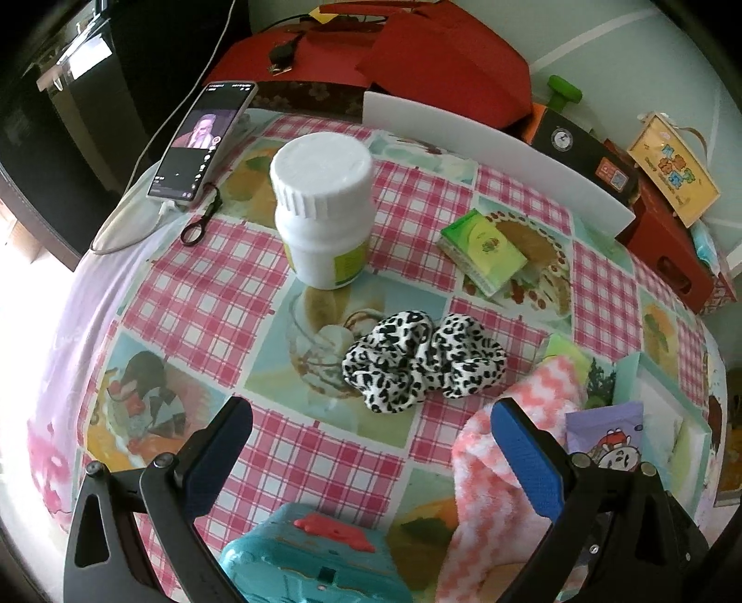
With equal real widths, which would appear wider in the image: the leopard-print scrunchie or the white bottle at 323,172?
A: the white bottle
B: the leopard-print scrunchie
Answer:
A
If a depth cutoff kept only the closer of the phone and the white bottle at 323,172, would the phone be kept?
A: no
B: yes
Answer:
A
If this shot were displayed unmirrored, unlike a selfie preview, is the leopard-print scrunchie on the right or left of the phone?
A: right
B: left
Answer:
A
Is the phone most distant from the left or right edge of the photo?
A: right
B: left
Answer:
A
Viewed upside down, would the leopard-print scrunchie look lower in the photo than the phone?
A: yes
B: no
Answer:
B
